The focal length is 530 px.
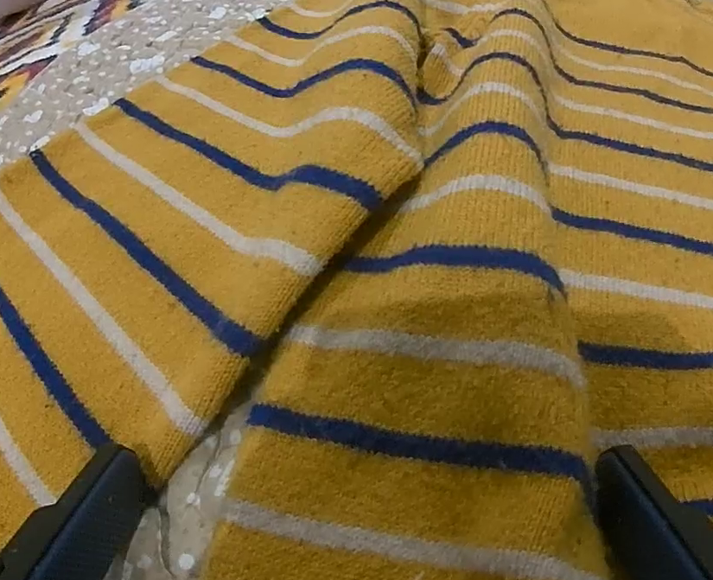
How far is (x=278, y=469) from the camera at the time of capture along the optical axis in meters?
0.102

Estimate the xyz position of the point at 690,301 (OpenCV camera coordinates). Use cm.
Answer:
(9.3, 0.3, 12.8)

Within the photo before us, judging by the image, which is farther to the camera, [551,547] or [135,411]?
[135,411]

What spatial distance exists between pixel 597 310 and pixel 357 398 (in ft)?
0.225

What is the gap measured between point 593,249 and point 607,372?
0.129 feet

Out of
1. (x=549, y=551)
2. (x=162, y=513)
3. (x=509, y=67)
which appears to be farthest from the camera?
(x=509, y=67)

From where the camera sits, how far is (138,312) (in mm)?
134

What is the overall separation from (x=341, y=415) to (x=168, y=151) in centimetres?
11.8

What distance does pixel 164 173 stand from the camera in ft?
0.551

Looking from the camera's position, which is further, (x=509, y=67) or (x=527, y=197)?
(x=509, y=67)

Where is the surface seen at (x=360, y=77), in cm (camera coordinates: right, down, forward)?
(0.1, -6.4, 15.2)

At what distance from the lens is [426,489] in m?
0.094

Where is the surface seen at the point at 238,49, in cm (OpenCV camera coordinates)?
(-5.3, -10.6, 21.6)

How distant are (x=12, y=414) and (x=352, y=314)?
9.2cm

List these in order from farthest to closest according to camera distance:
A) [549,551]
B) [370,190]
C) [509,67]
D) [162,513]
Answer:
[509,67] > [370,190] > [162,513] > [549,551]

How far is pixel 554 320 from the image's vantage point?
0.107 m

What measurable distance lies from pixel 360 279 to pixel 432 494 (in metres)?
0.054

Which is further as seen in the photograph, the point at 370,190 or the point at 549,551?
the point at 370,190

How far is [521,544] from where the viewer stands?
0.082 m

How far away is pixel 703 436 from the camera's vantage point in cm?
10.5

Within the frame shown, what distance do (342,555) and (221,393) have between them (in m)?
0.047

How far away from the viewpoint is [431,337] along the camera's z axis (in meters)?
0.110

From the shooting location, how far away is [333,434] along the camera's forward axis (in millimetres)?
104
